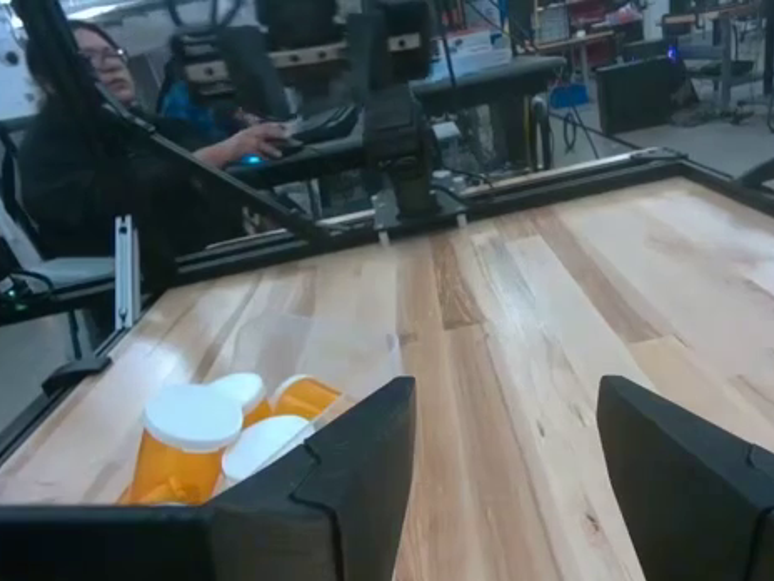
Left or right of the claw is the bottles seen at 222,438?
left
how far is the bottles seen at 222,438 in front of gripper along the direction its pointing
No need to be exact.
around 13 centimeters
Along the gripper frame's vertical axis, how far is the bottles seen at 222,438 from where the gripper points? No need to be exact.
down by 10 centimeters
